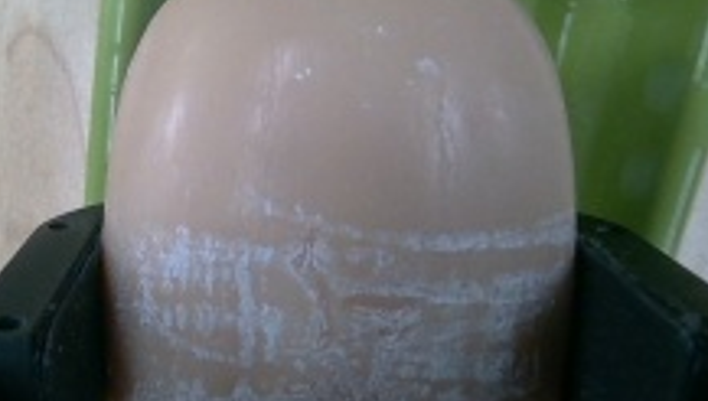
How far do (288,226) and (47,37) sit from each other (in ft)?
0.313

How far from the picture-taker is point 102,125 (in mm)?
97

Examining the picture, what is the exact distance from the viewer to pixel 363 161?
0.066 m

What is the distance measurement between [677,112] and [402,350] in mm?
65

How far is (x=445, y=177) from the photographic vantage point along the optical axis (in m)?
0.068

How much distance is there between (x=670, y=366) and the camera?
70 mm

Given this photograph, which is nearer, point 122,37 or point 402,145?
point 402,145

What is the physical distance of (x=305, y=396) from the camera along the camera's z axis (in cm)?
6.8

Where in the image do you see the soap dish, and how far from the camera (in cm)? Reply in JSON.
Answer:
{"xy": [690, 37], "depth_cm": 11.0}

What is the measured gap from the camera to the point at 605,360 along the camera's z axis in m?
0.079

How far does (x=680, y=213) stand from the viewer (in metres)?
0.114

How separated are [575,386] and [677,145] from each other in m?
0.045

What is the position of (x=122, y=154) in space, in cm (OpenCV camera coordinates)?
(-2.4, -0.5, 7.1)

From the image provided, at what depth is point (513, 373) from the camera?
7.4cm

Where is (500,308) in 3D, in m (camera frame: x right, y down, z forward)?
(0.014, 0.011, 0.072)

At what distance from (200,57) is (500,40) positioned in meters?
0.030

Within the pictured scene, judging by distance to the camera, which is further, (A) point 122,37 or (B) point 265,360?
(A) point 122,37
